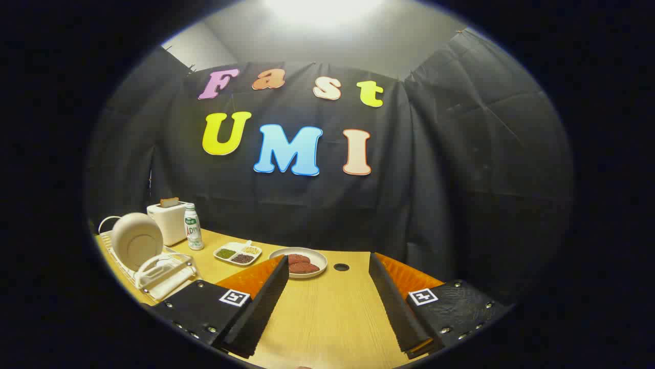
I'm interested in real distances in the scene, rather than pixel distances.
distance from the spot at pixel (422, 111) to the spot at pixel (233, 255) is roughly 125.8 centimetres
In terms of distance to the camera, between the spot at pixel (200, 171) and the spot at pixel (233, 255) the larger belongs to the spot at pixel (200, 171).
From the spot at pixel (301, 210) to the spot at pixel (228, 118) it is 78.0 centimetres.
